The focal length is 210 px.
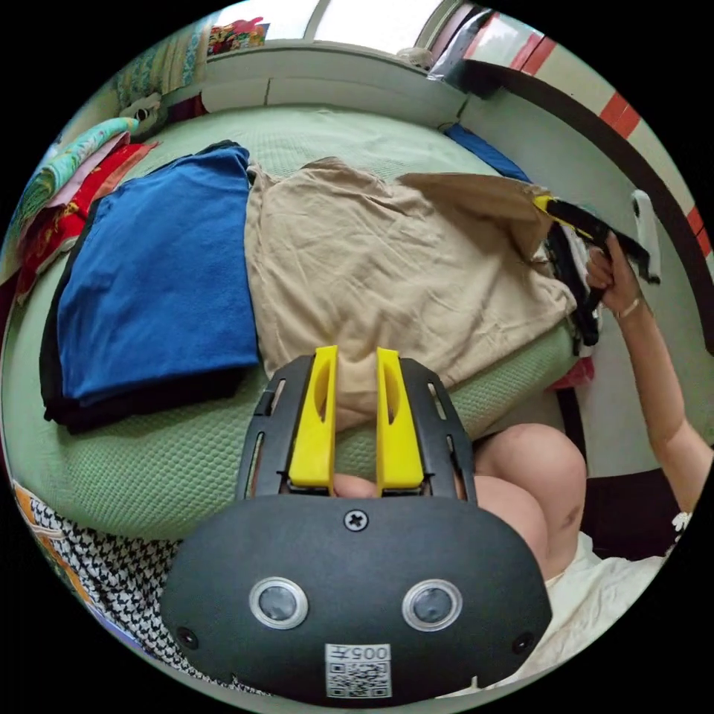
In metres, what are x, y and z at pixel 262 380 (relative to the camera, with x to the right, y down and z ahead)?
(-0.070, 0.013, 0.139)

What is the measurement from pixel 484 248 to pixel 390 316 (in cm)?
21.0

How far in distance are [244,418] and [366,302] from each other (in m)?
0.13

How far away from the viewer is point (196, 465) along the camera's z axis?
108 millimetres

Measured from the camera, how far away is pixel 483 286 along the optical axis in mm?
213

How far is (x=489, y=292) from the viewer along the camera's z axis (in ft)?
0.70

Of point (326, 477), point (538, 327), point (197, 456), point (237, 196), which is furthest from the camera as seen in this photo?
point (538, 327)

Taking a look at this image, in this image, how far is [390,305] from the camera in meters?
0.17

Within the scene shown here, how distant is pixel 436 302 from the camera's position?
0.19 m

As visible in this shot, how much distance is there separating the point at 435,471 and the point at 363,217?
22.8 cm

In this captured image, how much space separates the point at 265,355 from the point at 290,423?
7.7 centimetres

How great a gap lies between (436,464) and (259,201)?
23.7 centimetres

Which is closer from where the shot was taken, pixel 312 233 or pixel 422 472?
pixel 422 472

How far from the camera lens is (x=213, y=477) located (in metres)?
0.11

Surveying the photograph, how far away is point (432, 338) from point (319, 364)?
0.361 feet

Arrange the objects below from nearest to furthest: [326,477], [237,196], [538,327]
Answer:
[326,477] → [237,196] → [538,327]

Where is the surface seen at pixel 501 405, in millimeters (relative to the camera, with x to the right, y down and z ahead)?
(154, 47, 196)

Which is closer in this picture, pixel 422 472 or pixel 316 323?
pixel 422 472

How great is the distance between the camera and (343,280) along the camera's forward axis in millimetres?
162

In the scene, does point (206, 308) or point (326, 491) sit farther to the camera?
point (206, 308)

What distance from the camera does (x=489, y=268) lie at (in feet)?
0.74

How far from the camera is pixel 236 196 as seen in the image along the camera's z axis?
0.438 feet

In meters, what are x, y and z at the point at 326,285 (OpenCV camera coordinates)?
(-0.028, -0.061, 0.157)
